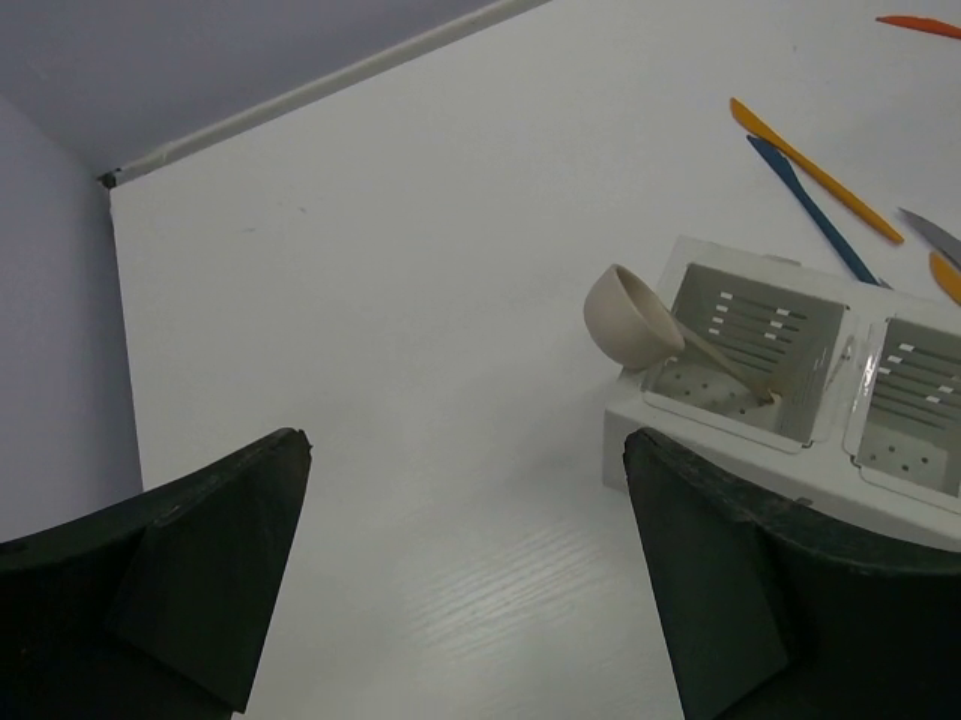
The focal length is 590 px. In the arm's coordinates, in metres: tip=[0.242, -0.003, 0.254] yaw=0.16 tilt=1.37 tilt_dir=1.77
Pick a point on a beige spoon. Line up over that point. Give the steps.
Beige spoon: at (638, 315)
Going straight down, the gripper lands at: (550, 572)
Offset right in the image: about 0.056 m
Offset up in the image: about 0.078 m
Image right, in the arm's axes = (cos(yaw), sin(yaw)) = (cos(0.16), sin(0.16)) = (0.987, 0.159)
Image up, in the arm's axes = (-sin(yaw), cos(yaw)) = (-0.159, 0.987)
Move = offset right * image right + offset up * image up = 0.056 * (0.987, 0.159) + 0.078 * (-0.159, 0.987) = (0.043, 0.086) m
New position = tip + move = (0.242, -0.003) + (0.043, 0.086) = (0.285, 0.083) m
Length of the move = sqrt(0.043^2 + 0.086^2) = 0.096 m
Lined up before the move (within 0.02 m)? 0.096 >= 0.02, so no
